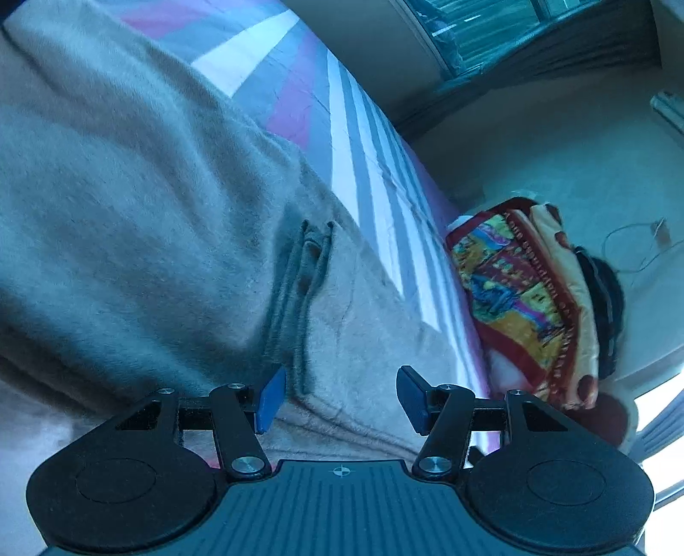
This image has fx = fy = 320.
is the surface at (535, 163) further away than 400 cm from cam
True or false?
false
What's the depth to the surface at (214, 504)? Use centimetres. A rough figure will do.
5
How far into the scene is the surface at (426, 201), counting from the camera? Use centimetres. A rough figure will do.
91
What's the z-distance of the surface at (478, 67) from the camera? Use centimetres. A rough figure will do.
147
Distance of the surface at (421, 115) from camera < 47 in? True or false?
false
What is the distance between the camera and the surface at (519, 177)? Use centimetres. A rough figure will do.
159
